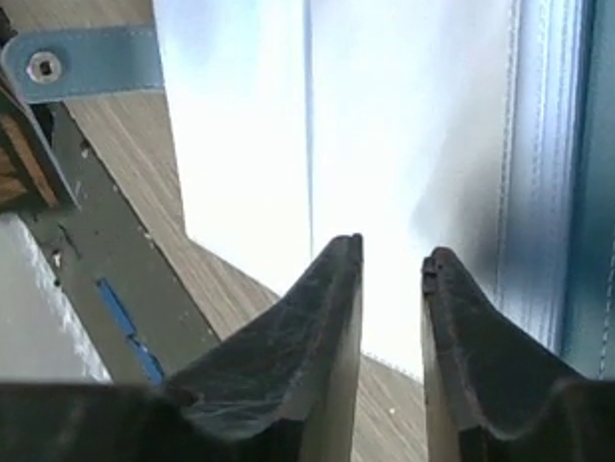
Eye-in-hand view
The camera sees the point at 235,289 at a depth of 0.259 meters.
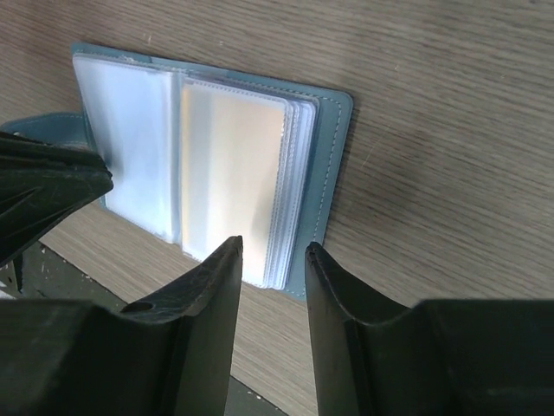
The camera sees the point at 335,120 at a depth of 0.134 meters.
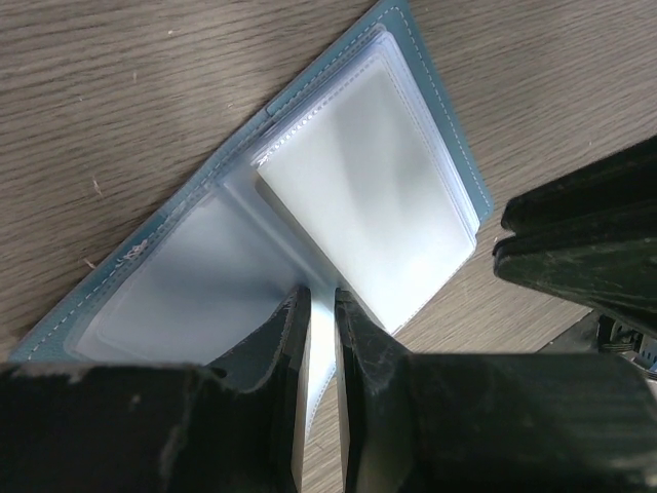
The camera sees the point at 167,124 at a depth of 0.111 meters.
